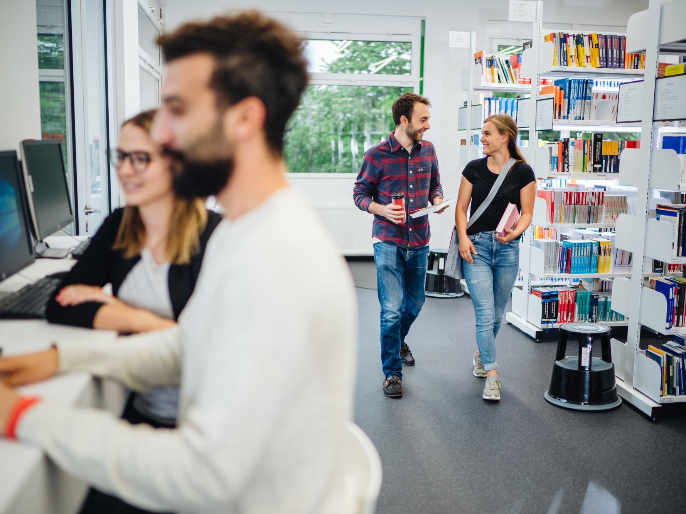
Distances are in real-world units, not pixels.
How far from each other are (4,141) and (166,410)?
1.58 meters

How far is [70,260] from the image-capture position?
2379 mm

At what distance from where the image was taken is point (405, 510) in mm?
2132

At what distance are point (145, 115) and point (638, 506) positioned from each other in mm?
2163

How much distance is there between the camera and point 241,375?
27.3 inches

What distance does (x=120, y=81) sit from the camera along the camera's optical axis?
13.4 ft

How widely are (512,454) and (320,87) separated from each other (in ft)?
18.1

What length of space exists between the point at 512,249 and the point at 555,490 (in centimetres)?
131

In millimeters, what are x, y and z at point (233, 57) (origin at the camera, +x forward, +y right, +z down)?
(833, -155, -284)

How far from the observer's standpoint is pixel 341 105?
725cm

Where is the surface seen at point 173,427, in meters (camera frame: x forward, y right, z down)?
(1.30, -0.38, 0.38)

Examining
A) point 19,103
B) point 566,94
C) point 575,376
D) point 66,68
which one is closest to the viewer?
point 19,103

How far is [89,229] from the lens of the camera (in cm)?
389

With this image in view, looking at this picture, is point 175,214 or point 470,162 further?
point 470,162

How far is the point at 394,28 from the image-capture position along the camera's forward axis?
708cm

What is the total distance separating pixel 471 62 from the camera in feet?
17.9

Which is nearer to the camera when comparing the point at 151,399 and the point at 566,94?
the point at 151,399

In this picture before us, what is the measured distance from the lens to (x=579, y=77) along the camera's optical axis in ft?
15.0

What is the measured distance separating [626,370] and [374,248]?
1.55 m

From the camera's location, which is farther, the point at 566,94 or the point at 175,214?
the point at 566,94

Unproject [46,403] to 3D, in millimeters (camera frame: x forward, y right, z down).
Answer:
(843, -425, 210)

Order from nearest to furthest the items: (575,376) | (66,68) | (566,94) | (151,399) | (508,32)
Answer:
(151,399) < (575,376) < (66,68) < (566,94) < (508,32)

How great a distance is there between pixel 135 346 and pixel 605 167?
4.10m
